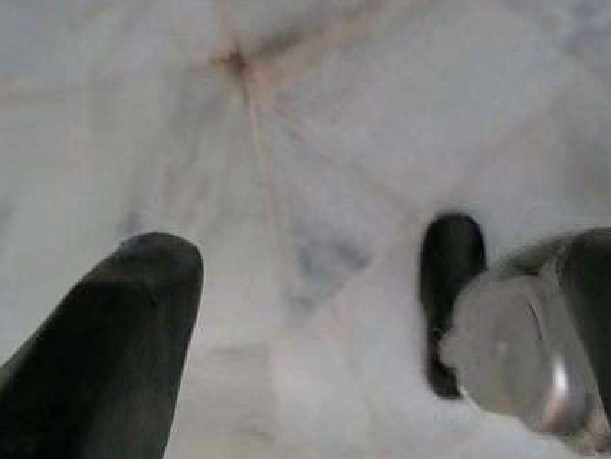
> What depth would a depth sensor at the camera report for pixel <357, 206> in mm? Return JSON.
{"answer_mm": 625}
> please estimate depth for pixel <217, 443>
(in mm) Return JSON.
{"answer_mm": 666}
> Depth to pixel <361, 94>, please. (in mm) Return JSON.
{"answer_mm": 617}
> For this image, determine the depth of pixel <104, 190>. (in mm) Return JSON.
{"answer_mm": 666}
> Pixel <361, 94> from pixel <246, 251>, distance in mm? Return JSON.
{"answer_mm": 209}
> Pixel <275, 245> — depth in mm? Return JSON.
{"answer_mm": 640}
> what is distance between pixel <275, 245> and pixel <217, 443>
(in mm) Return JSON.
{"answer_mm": 234}
